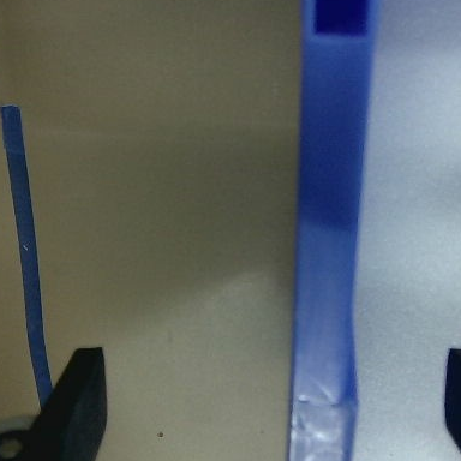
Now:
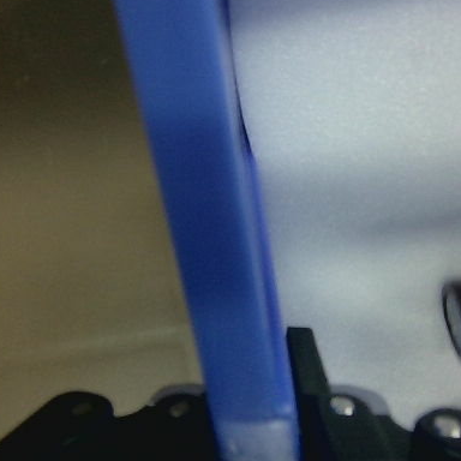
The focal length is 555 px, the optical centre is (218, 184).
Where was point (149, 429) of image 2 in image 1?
on the gripper
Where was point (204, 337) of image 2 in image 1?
moved
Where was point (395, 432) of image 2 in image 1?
on the gripper
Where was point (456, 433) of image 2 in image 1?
on the gripper
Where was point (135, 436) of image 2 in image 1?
on the gripper
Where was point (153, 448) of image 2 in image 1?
on the gripper
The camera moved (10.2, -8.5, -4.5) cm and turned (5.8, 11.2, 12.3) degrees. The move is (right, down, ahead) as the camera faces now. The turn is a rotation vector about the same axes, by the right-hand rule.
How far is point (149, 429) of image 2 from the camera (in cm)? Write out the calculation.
Same point in image 1: it moves with the camera, so can't triangulate
Depth ≈ 10.6 cm
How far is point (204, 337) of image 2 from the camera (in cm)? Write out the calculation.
Same point in image 1: it moved, so can't triangulate
Depth ≈ 9.3 cm
